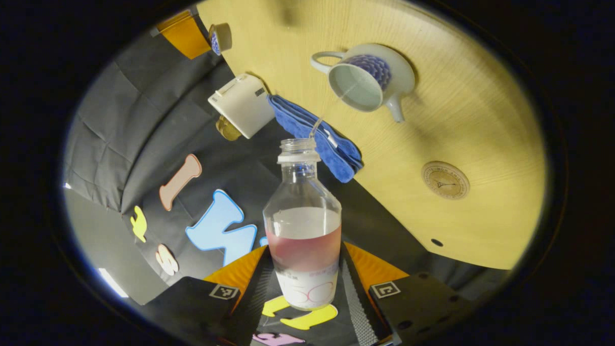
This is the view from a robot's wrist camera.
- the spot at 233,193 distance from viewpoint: 52.9cm
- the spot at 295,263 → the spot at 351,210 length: 45.1cm
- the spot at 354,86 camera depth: 14.3cm
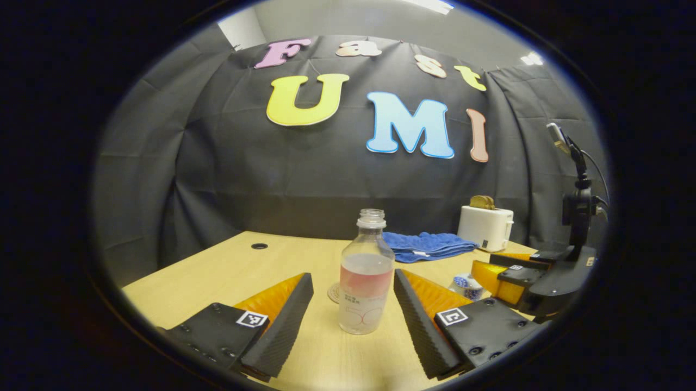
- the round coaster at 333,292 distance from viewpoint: 29.8cm
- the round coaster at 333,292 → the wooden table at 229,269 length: 27.3cm
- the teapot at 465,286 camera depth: 18.2cm
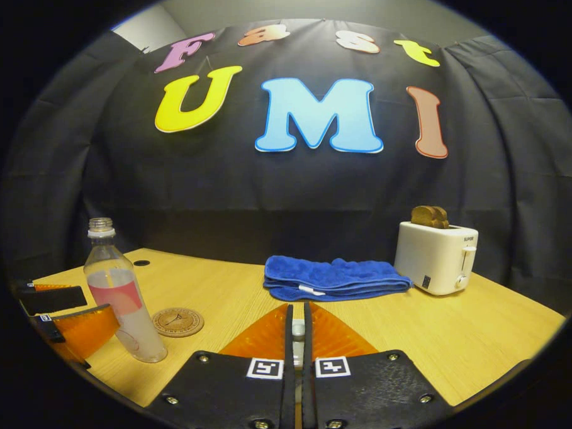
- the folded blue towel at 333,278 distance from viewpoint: 43.1cm
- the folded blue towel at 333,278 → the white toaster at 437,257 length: 24.2cm
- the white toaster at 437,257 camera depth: 32.2cm
